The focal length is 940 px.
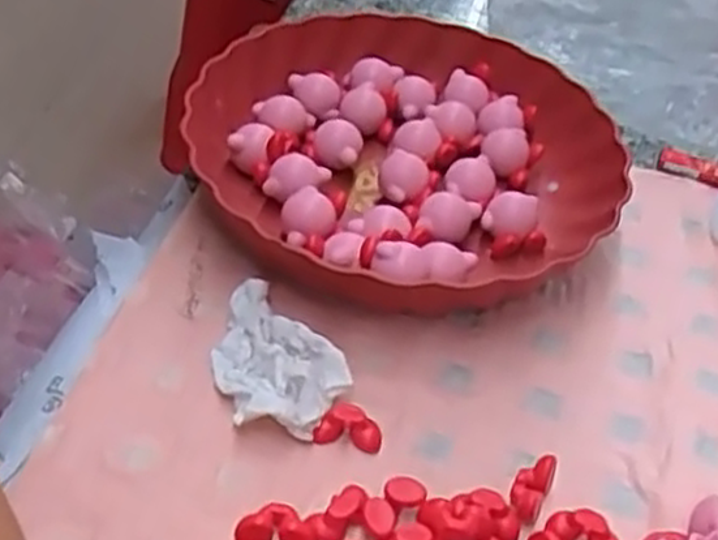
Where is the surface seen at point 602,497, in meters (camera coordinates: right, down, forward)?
(0.109, 0.101, 0.419)

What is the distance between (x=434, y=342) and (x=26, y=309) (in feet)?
2.610

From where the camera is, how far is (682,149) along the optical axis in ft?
1.996

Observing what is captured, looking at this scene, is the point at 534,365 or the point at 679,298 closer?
the point at 534,365

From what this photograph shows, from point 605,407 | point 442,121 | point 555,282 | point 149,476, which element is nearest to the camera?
point 149,476

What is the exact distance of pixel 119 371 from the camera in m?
0.441

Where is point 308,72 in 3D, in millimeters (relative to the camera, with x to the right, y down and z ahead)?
(-32, -125, 590)

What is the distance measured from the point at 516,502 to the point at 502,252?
16.0cm

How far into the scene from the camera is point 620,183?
1.689 ft

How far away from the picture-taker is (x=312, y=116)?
1.879 feet

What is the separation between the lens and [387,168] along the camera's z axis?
541 millimetres

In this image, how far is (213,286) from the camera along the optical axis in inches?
18.75

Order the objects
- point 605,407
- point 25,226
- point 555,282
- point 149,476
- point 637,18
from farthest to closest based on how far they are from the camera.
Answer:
point 25,226 > point 637,18 > point 555,282 > point 605,407 > point 149,476

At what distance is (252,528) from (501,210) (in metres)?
0.229

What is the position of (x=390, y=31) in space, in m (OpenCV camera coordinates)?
(0.020, -0.156, 0.609)

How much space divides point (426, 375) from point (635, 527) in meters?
0.117

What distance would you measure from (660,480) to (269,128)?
284mm

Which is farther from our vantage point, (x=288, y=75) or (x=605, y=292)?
(x=288, y=75)

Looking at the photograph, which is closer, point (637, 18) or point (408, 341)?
point (408, 341)

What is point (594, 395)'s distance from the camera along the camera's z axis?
457mm

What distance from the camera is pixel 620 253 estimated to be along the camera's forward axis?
1.752 feet

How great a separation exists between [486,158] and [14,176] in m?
0.933

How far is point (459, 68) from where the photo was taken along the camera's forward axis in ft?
1.939
